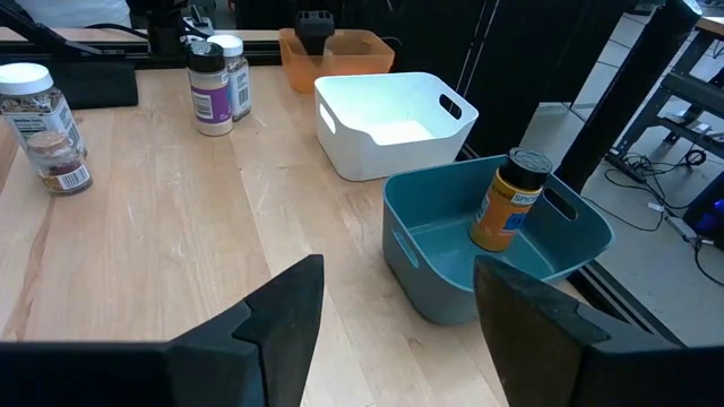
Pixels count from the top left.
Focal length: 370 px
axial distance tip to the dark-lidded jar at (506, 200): 0.246m
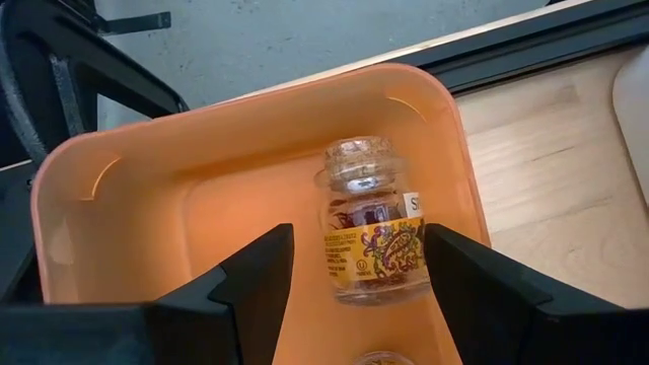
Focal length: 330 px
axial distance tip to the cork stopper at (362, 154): 0.020m
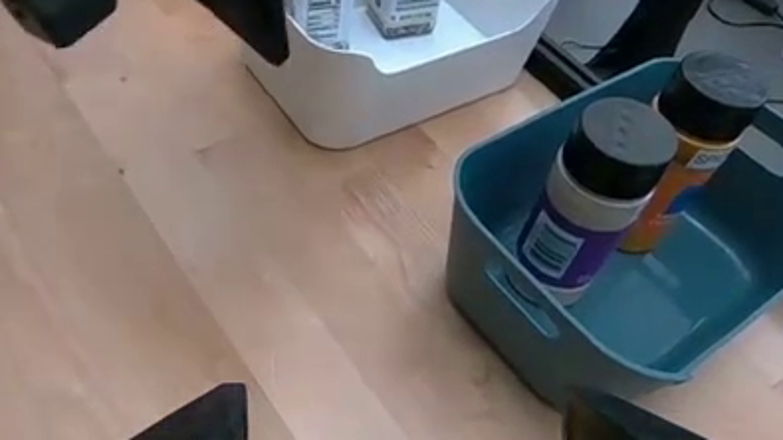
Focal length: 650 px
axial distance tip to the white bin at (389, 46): 0.414m
